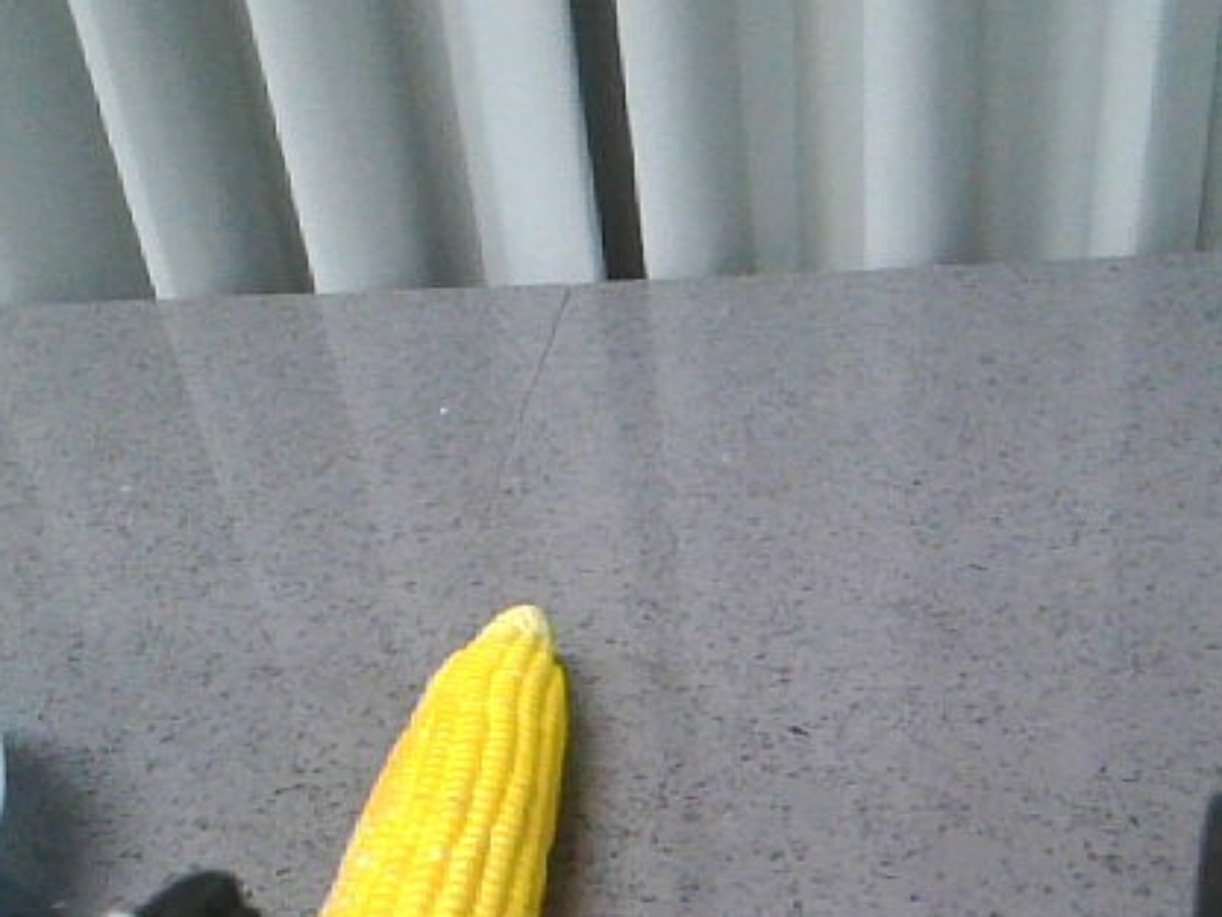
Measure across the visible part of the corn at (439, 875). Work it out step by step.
Real size ≈ 4.8 cm
Edges: (347, 848), (538, 905)
Size in the image = √((538 − 347)² + (905 − 848)²) = 199 px
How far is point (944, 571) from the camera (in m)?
0.507
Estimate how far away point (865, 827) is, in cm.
40.3
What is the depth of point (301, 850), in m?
0.411
